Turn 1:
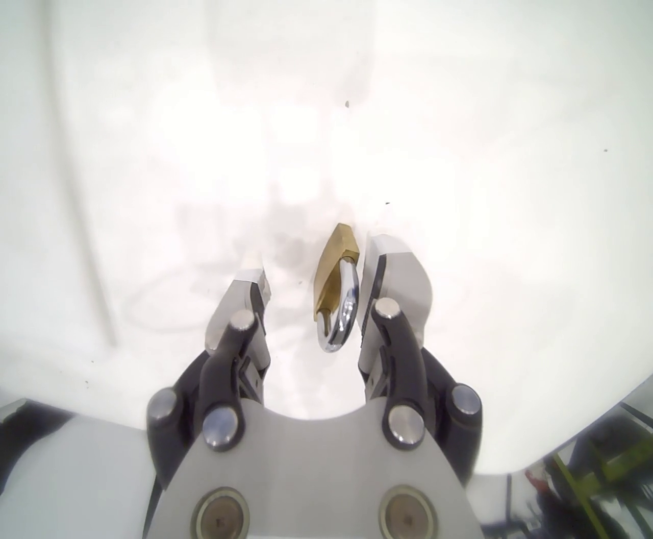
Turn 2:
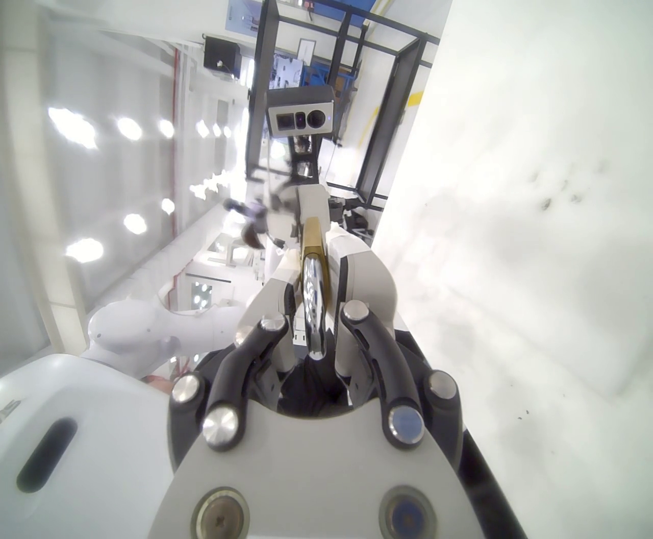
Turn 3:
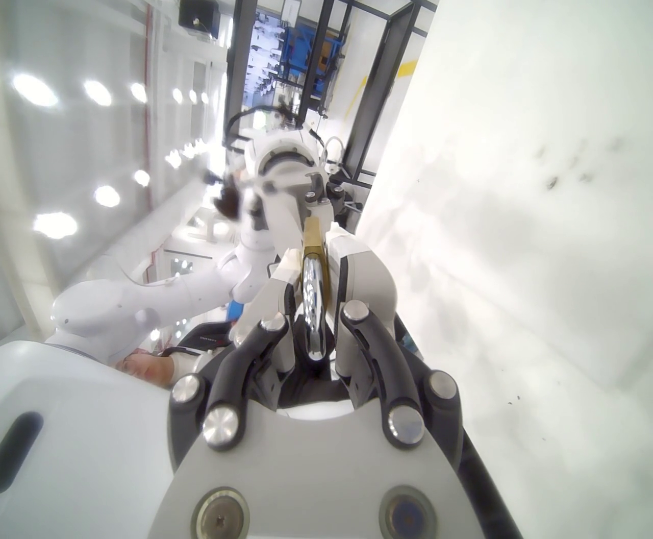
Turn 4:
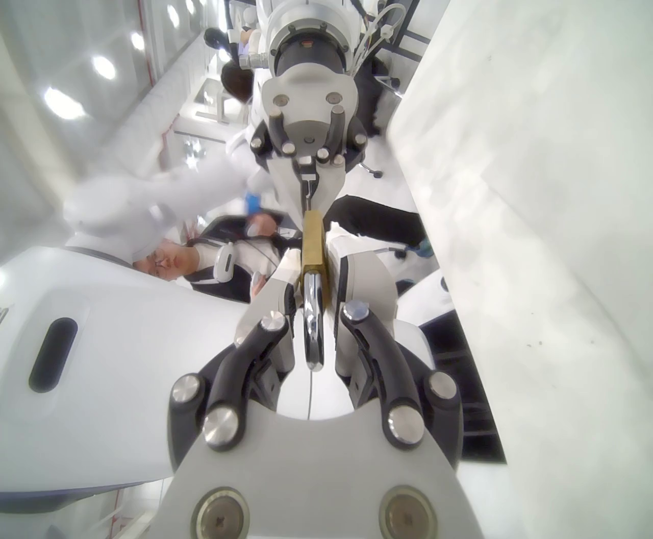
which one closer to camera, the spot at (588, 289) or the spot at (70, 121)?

spot at (588, 289)

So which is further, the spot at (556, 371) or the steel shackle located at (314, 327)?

spot at (556, 371)

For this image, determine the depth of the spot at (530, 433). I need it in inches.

7.0

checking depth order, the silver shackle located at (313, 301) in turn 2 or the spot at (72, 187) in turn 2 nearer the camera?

silver shackle located at (313, 301) in turn 2

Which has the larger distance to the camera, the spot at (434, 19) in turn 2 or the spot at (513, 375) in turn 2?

spot at (434, 19) in turn 2

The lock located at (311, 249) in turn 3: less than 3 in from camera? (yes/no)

No

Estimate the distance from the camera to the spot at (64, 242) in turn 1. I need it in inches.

5.4

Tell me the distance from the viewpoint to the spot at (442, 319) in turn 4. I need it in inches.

23.8

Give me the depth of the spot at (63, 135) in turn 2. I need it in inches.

99.4

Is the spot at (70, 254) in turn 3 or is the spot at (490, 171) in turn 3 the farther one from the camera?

spot at (70, 254) in turn 3

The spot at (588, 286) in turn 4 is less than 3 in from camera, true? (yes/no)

No

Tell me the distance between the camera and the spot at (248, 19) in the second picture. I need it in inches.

133.3

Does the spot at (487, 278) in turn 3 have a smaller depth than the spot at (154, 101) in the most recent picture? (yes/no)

Yes

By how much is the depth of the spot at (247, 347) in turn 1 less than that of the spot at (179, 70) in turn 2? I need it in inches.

148.6

